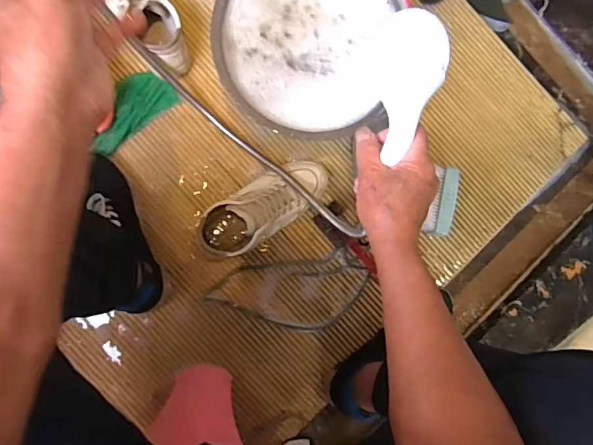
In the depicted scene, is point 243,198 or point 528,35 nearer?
point 243,198

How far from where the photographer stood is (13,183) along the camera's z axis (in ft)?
0.915

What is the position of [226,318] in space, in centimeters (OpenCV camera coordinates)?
(-11.8, 16.2, 78.9)

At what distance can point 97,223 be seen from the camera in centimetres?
65.1

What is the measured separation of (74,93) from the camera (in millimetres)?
301

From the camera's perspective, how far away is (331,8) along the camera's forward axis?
66.8cm

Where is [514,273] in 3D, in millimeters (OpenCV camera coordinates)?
(403, 93, 854)

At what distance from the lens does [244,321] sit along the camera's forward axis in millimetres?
790

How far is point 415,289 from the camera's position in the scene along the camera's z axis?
1.389 ft

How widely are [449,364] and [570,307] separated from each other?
60.0 centimetres

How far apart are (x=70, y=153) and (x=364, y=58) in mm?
482

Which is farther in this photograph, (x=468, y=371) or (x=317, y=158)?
(x=317, y=158)

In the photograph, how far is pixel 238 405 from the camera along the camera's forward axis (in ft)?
2.576

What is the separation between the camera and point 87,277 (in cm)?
60.6

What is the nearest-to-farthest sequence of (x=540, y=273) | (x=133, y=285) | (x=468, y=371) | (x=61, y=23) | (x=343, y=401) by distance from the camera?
1. (x=61, y=23)
2. (x=468, y=371)
3. (x=133, y=285)
4. (x=343, y=401)
5. (x=540, y=273)

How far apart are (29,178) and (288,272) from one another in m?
0.546

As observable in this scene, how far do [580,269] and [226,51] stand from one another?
2.333 feet

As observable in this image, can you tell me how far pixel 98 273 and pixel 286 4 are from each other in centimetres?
45.6

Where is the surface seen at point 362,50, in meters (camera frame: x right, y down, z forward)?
(0.097, -0.252, 0.667)

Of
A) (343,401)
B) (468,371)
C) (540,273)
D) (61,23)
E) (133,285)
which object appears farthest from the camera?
(540,273)

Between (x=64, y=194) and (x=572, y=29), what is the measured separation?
3.000 ft

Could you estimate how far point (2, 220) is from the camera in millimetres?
275
